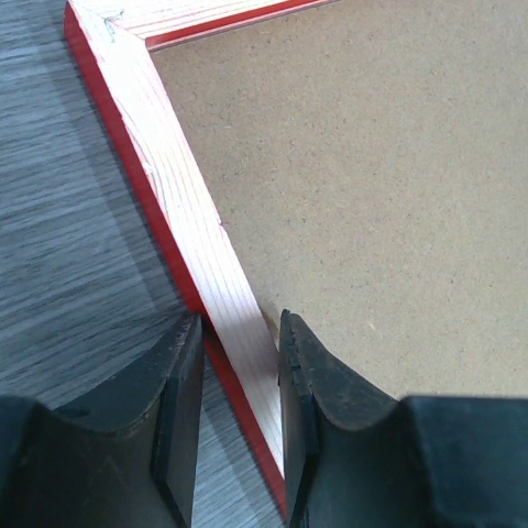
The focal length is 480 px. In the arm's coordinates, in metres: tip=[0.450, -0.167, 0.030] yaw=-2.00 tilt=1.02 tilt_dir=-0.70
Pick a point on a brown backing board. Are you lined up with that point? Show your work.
Brown backing board: pixel (449, 151)
Going straight down, the gripper lands at: (238, 324)
Gap right in the image ≈ 0.093 m
Gap up in the image ≈ 0.069 m
Image right, in the arm's axes = (cos(yaw), sin(yaw)) = (cos(-2.00), sin(-2.00)) = (-0.416, -0.909)
Image up, in the arm's axes = (-sin(yaw), cos(yaw)) = (0.909, -0.416)
Move = gap right × image right + gap up × image up = 0.093 × (-0.416, -0.909) + 0.069 × (0.909, -0.416) = (0.024, -0.113) m
New position = tip + move = (0.450, -0.167) + (0.024, -0.113) = (0.474, -0.280) m
Length of the move = √(0.024² + (-0.113)²) = 0.116 m
Lined up (within 0.02 m)? 0.116 ≥ 0.02, so no
